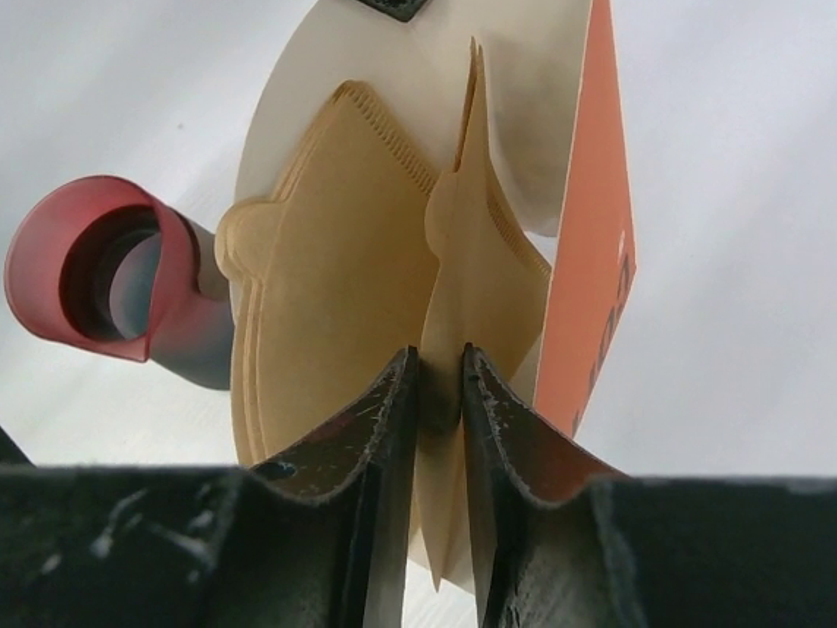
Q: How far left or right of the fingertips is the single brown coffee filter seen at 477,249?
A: 1.0 cm right
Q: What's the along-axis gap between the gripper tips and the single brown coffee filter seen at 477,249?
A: 3.1 cm
